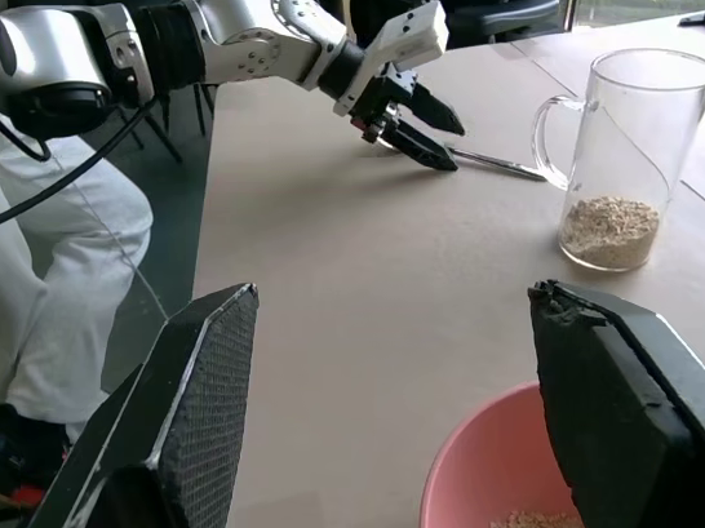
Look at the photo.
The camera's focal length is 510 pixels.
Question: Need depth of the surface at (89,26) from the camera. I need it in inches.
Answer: 13.6 in.

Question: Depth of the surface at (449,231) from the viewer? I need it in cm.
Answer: 39.2 cm.

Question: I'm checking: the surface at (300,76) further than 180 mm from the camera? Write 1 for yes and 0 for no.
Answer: 1

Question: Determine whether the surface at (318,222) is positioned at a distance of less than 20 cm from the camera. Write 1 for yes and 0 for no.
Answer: 0

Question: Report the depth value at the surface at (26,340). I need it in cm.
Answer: 85.1 cm.

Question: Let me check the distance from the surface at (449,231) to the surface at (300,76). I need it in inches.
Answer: 7.1 in.

